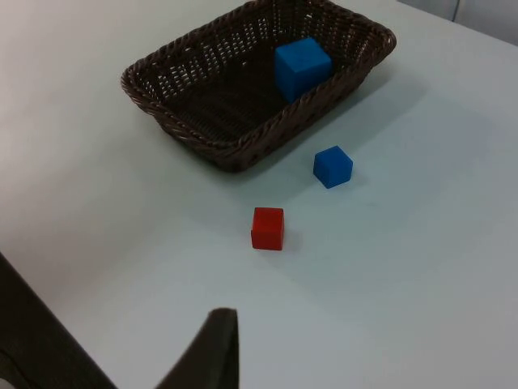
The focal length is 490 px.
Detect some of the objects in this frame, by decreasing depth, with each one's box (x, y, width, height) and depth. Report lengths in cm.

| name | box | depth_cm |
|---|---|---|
| brown wicker basket | [121, 0, 275, 171] | 62.3 |
| blue cube | [274, 38, 58, 65] | 55.2 |
| blue cube | [313, 146, 40, 43] | 50.8 |
| red cube | [251, 207, 33, 43] | 45.4 |

